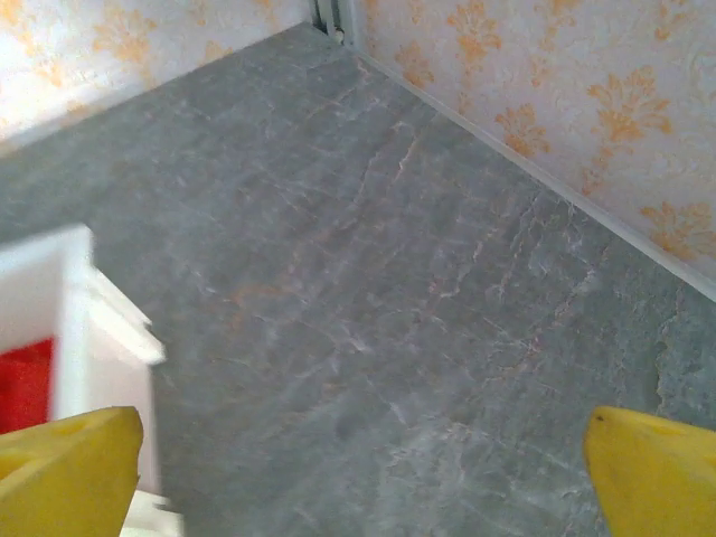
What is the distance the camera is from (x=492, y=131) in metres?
0.391

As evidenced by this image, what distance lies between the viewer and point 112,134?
1.225ft

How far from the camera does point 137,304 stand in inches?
10.57

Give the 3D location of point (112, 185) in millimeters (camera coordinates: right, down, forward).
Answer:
(-193, -62, 335)

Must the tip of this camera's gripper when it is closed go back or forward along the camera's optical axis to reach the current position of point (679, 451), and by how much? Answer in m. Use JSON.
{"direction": "back", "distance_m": 0.023}

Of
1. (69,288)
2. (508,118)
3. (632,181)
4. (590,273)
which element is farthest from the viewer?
(508,118)

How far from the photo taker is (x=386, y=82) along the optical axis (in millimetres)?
380

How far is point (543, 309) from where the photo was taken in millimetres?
242

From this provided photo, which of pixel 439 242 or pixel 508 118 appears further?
pixel 508 118

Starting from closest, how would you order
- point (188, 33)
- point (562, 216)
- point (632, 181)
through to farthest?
point (562, 216)
point (632, 181)
point (188, 33)

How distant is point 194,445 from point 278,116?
0.261m

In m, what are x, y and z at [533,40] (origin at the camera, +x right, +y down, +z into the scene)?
(0.119, -0.157, 0.303)

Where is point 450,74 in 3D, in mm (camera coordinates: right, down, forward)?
(80, -173, 395)

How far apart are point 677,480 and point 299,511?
6.65 inches

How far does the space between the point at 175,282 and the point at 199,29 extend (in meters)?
0.294

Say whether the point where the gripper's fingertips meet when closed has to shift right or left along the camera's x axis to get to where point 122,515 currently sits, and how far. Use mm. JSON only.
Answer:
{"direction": "left", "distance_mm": 48}

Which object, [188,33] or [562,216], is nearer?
[562,216]

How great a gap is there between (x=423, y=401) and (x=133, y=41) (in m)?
0.413

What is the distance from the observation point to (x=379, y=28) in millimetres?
446

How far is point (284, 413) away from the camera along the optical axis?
222mm

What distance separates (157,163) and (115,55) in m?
0.145

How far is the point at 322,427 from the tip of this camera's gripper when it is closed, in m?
0.133

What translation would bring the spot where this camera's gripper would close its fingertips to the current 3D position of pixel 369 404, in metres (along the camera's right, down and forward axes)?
(0.003, 0.036, 0.128)

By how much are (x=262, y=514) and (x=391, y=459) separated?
0.063 meters

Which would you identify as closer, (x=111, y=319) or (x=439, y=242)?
(x=111, y=319)

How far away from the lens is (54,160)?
360mm

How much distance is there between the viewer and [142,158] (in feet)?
1.150
